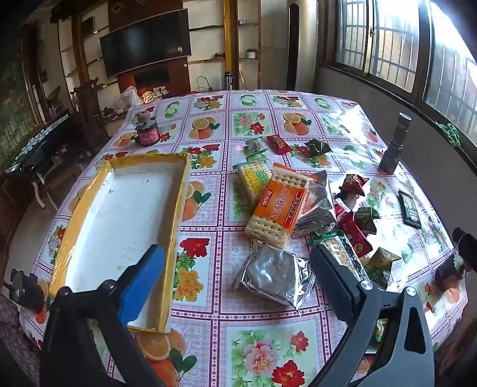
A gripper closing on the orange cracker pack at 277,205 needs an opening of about 2.2 in.
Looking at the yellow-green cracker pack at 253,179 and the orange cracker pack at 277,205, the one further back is the yellow-green cracker pack.
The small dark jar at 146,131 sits 15.5 in from the camera.
